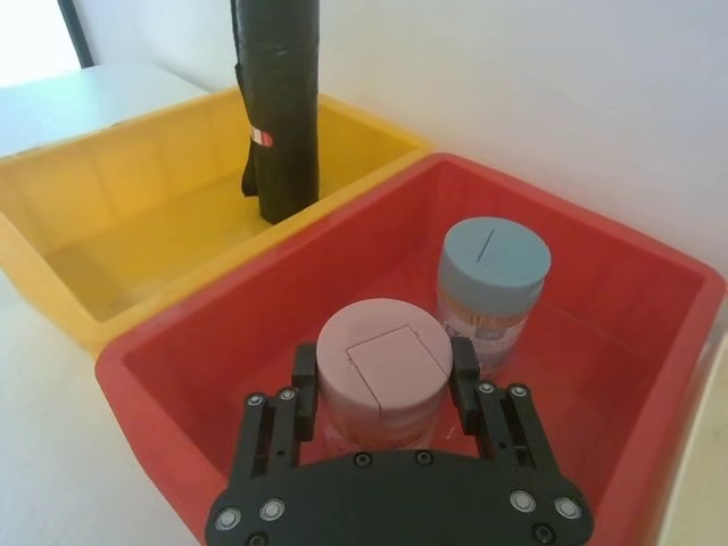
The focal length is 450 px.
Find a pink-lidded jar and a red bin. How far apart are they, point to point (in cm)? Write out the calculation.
Pink-lidded jar: at (383, 366), depth ≈ 15.9 cm
Red bin: at (637, 296), depth ≈ 24.5 cm
Difference across the image ≈ 14.5 cm
Depth difference = 24.5 − 15.9 = 8.6 cm
Distance = √(difference across the image² + depth difference²) = √(14.5² + 8.6²) = 16.9 cm
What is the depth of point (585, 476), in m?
0.212
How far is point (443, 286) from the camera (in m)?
0.209
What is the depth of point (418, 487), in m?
0.106
